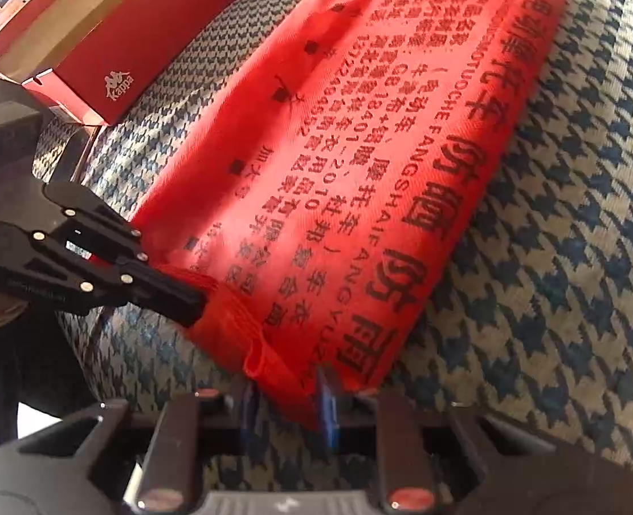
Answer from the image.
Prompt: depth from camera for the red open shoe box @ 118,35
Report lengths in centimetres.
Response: roughly 47.3cm

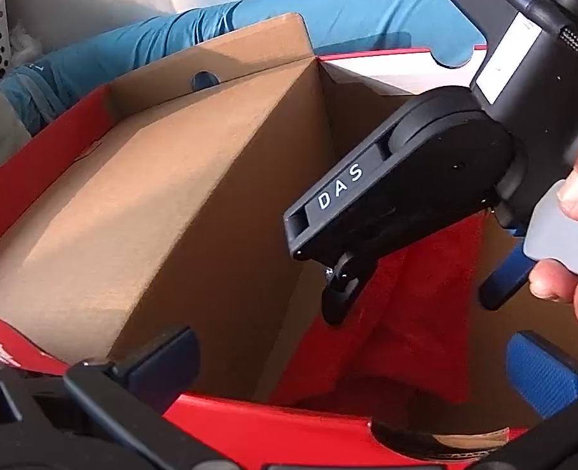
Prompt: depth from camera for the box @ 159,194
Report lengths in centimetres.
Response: roughly 25.6cm

